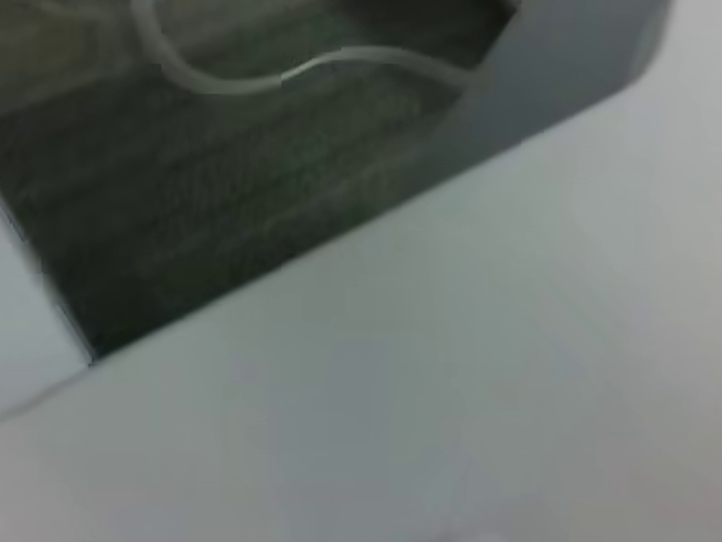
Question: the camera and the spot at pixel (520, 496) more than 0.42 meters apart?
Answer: no

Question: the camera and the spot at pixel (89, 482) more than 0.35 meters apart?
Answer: no

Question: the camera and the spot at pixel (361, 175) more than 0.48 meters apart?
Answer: yes

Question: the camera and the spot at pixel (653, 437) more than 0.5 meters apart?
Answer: no

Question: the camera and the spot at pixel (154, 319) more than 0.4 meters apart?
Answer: yes

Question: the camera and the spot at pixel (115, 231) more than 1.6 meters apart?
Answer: no

